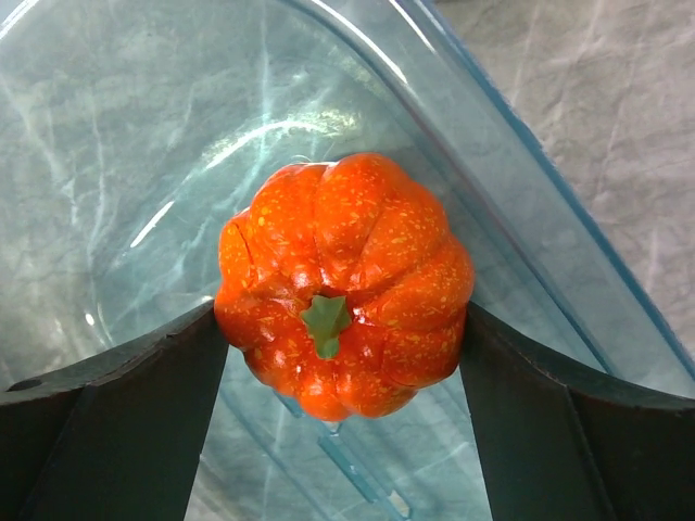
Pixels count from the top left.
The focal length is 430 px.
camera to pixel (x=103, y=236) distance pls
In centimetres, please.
20 centimetres
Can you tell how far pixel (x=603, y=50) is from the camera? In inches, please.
5 inches
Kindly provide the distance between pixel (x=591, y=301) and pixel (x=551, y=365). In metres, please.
0.08 metres
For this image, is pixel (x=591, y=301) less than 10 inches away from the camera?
yes
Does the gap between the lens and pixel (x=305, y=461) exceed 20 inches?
no
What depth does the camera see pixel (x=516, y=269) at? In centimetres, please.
15 centimetres
